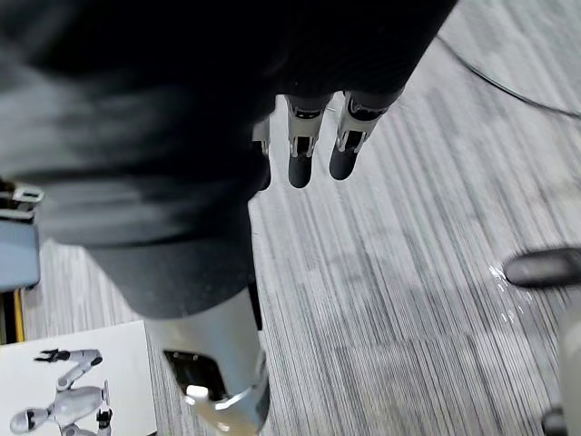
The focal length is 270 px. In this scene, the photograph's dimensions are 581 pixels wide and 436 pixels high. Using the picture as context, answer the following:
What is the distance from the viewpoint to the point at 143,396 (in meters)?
1.041

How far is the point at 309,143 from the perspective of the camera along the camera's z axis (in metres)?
0.159

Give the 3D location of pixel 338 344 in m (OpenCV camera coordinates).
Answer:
(0.133, 0.269, 0.650)

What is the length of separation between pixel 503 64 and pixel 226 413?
0.752 meters

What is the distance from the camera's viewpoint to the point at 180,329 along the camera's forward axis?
0.061 meters

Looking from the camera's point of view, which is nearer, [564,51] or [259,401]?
[259,401]

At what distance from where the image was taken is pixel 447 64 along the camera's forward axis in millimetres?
575

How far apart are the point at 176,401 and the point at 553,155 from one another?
131.1 cm

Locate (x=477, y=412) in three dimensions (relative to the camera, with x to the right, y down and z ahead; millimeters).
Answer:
(353, 326, 490)

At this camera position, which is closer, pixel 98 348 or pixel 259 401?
pixel 259 401

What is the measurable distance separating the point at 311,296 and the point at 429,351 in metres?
0.274

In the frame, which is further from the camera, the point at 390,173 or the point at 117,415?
the point at 117,415

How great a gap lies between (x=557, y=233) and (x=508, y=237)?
2.89 inches

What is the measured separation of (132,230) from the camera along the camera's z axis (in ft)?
0.165

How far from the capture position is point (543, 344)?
1.517ft

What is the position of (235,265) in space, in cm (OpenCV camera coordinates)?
(-1.0, 0.8, 6.0)

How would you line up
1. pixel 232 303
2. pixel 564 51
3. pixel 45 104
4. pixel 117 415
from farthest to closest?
pixel 117 415 → pixel 564 51 → pixel 232 303 → pixel 45 104

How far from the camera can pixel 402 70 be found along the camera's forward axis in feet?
0.229

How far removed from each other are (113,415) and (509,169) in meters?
1.334

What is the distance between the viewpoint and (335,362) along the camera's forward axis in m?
0.651

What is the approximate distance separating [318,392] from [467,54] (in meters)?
0.824

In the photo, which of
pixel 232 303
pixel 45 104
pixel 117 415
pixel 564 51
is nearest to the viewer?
pixel 45 104

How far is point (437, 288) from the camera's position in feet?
1.774
